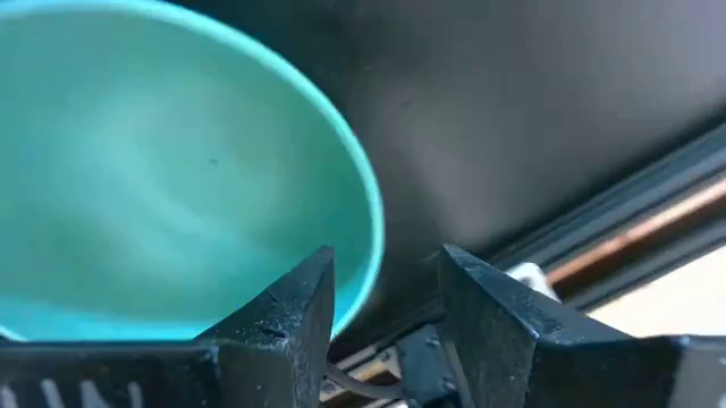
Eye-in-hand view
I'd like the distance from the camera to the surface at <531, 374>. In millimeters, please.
61 millimeters.

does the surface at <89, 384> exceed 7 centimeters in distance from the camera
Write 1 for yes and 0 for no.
0

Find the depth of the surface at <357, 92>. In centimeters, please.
17.6 centimeters.

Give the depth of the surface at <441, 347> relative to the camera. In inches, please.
8.4 inches.

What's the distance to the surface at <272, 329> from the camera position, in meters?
0.061 meters.

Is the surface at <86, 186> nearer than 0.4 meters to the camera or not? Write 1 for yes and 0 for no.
1

